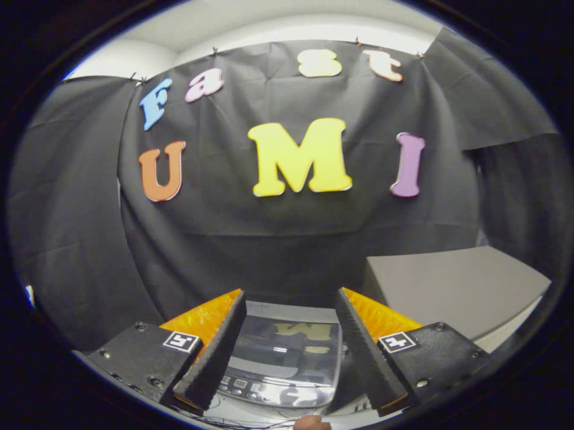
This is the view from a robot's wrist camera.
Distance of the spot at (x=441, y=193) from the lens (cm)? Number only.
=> 59.9
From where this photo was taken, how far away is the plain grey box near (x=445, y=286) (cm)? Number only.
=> 20.2
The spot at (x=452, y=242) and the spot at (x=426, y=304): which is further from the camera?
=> spot at (x=452, y=242)
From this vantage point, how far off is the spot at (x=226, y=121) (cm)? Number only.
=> 69.0
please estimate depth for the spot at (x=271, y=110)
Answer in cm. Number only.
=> 65.7
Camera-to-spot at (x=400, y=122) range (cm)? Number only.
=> 58.4
